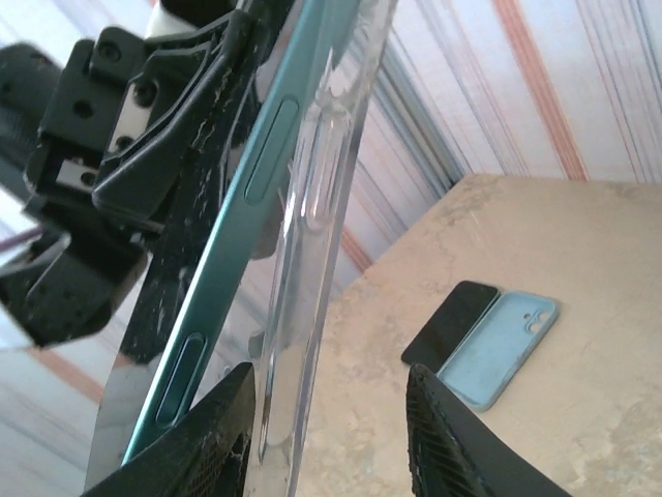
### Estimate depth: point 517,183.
around 689 mm

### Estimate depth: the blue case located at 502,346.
around 458 mm

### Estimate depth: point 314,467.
around 497 mm

